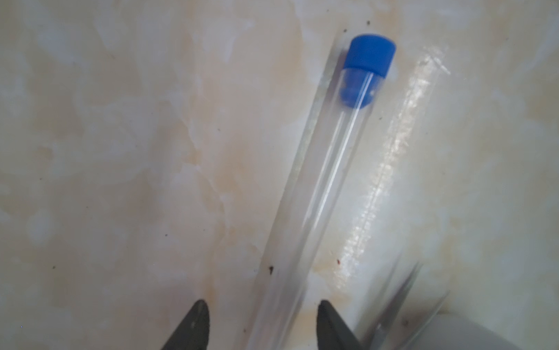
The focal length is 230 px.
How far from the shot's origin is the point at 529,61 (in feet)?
0.323

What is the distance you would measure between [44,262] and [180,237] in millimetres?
70

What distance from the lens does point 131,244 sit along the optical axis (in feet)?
0.338

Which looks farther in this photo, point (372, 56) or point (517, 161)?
point (517, 161)

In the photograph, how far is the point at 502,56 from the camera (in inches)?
3.85

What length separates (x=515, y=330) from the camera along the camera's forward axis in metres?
0.116

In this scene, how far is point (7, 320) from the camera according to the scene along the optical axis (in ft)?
0.349

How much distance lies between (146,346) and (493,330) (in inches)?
6.62

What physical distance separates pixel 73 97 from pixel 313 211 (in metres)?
0.113

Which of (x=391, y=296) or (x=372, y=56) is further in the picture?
(x=391, y=296)

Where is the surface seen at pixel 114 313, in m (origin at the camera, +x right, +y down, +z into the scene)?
(-0.083, 0.065, 0.108)

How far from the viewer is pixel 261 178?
0.101m

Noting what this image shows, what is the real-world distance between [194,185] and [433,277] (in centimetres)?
11.5

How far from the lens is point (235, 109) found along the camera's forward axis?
0.316ft

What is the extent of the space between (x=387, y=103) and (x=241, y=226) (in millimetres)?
78

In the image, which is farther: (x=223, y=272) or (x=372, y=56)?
(x=223, y=272)

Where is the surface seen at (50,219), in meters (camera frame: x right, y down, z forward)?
(-0.108, 0.019, 0.100)

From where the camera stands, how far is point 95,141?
0.096 m

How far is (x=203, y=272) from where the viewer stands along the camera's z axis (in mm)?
106

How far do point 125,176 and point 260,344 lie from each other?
9.9cm

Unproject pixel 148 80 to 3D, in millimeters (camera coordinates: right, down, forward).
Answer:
(-55, -37, 93)
